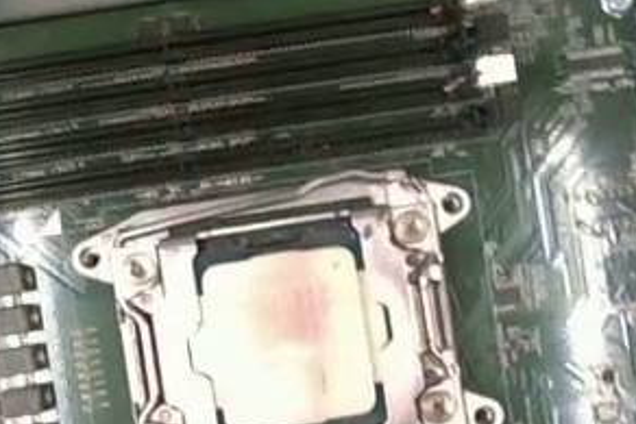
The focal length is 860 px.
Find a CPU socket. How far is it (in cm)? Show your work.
Position in the image: (288, 335)
Edges: (127, 361), (450, 312)
Span in the image = sqrt((450 - 127)^2 + (361 - 312)^2) = 327 px
Actual span ≈ 8.4 cm
Depth = focal length * actual span / span in the image = 860 * 8.4 / 327 = 22.1 cm
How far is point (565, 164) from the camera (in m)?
0.228
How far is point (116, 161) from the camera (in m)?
0.223
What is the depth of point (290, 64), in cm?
22.2
